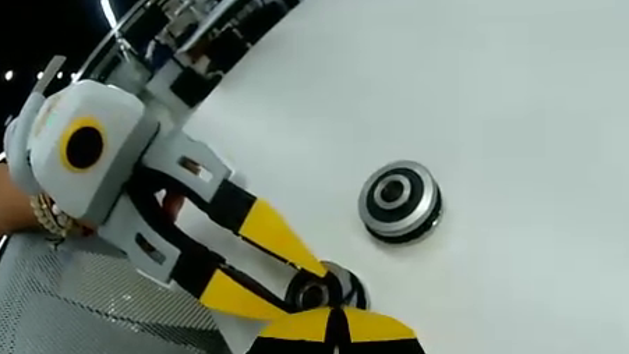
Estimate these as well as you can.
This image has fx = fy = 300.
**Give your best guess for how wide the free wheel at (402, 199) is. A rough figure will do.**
Best guess: 4 centimetres.

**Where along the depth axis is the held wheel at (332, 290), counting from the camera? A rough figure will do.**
It's about 13 centimetres away.

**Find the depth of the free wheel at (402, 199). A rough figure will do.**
The free wheel at (402, 199) sits about 14 centimetres away.

